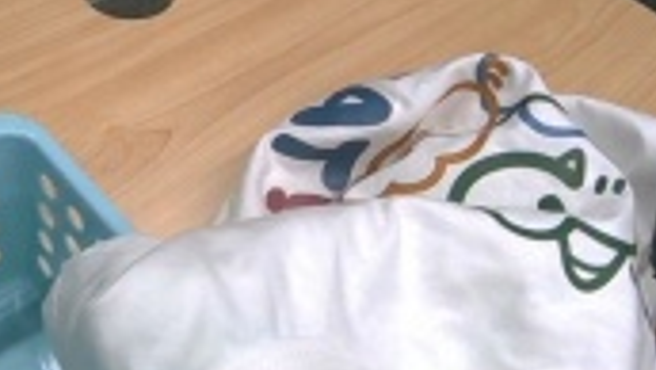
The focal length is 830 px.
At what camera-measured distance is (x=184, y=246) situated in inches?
8.57

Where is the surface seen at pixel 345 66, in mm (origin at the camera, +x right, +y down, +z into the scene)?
(8, -60, 422)

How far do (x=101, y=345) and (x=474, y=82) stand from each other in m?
0.187

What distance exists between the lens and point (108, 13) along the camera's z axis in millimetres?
406

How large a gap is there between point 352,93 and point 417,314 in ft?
0.362

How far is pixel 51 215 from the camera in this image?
0.872 feet

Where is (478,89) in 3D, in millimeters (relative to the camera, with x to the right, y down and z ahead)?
(57, -38, 328)

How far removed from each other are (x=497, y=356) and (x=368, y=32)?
0.231 metres

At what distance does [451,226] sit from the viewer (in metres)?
0.257

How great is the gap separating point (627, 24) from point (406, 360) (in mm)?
329

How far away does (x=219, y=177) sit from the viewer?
363 mm

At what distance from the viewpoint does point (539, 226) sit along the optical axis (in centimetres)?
26.1

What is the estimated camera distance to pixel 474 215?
0.851ft

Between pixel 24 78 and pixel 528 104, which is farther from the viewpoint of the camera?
pixel 24 78

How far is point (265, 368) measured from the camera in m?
0.202

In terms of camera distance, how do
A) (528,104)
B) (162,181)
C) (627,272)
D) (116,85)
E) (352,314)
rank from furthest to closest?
(116,85) → (162,181) → (528,104) → (627,272) → (352,314)

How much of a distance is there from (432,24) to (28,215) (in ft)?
0.857

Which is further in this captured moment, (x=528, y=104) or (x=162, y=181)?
(x=162, y=181)

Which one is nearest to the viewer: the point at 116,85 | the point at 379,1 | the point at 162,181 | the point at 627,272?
the point at 627,272

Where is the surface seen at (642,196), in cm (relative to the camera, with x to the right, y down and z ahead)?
(12.3, 0.3, 35.3)

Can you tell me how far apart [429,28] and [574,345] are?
242 millimetres

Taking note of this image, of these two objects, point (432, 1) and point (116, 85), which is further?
point (432, 1)

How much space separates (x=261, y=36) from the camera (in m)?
0.422
